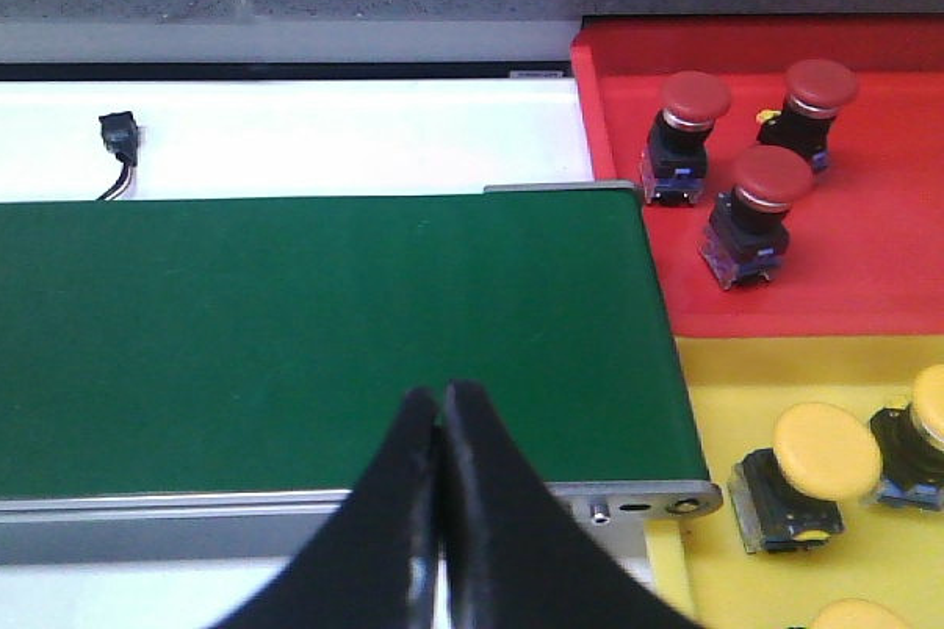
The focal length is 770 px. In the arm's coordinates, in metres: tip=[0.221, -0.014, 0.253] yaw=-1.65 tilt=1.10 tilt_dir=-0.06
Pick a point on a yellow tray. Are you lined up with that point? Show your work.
Yellow tray: pixel (886, 559)
Spot straight below the gripper: below the picture
Error right in the picture ≈ 0.175 m
Error up in the picture ≈ 0.065 m
Picture right, in the arm's axes = (cos(yaw), sin(yaw)) = (cos(-1.65), sin(-1.65)) = (-0.079, -0.997)
Picture up, in the arm's axes = (-sin(yaw), cos(yaw)) = (0.997, -0.079)
Move = error right × picture right + error up × picture up = 0.175 × (-0.079, -0.997) + 0.065 × (0.997, -0.079) = (0.051, -0.180) m
Goal = tip + move = (0.221, -0.014) + (0.051, -0.180) = (0.272, -0.194) m
Length of the move = √(0.051² + (-0.180)²) = 0.187 m
Lined up (within 0.02 m)? 0.187 ≥ 0.02, so no
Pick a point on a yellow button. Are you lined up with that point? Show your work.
Yellow button: pixel (827, 452)
Spot straight below the gripper: below the picture
Error right in the picture ≈ 0.130 m
Error up in the picture ≈ 0.078 m
Picture right, in the arm's axes = (cos(yaw), sin(yaw)) = (cos(-1.65), sin(-1.65)) = (-0.079, -0.997)
Picture up, in the arm's axes = (-sin(yaw), cos(yaw)) = (0.997, -0.079)
Move = error right × picture right + error up × picture up = 0.130 × (-0.079, -0.997) + 0.078 × (0.997, -0.079) = (0.067, -0.136) m
Goal = tip + move = (0.221, -0.014) + (0.067, -0.136) = (0.288, -0.150) m
Length of the move = √(0.067² + (-0.136)²) = 0.152 m
Lined up (within 0.02 m)? 0.152 ≥ 0.02, so no
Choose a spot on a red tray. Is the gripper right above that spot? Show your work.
Red tray: pixel (861, 273)
Spot straight below the gripper: below the picture
Error right in the picture ≈ 0.218 m
Error up in the picture ≈ 0.217 m
Picture right, in the arm's axes = (cos(yaw), sin(yaw)) = (cos(-1.65), sin(-1.65)) = (-0.079, -0.997)
Picture up, in the arm's axes = (-sin(yaw), cos(yaw)) = (0.997, -0.079)
Move = error right × picture right + error up × picture up = 0.218 × (-0.079, -0.997) + 0.217 × (0.997, -0.079) = (0.199, -0.234) m
Goal = tip + move = (0.221, -0.014) + (0.199, -0.234) = (0.420, -0.248) m
Length of the move = √(0.199² + (-0.234)²) = 0.307 m
Lined up (within 0.02 m)? 0.307 ≥ 0.02, so no
